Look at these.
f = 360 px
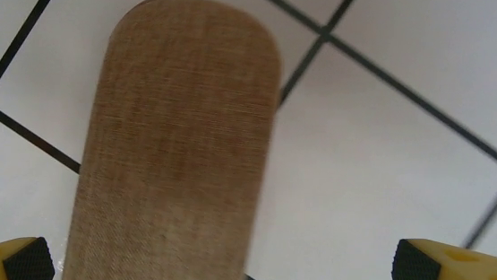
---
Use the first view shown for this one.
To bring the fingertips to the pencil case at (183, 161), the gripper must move one centimetre left, one centimetre up and three centimetres forward.
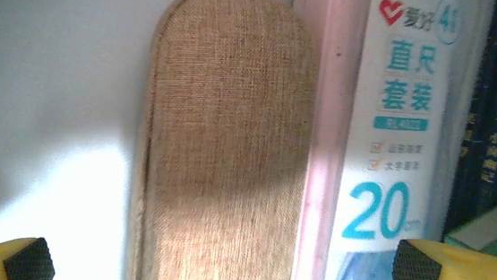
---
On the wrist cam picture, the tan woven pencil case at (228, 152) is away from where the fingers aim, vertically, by one centimetre up.
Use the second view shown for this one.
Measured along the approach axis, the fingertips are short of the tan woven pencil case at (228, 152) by four centimetres.
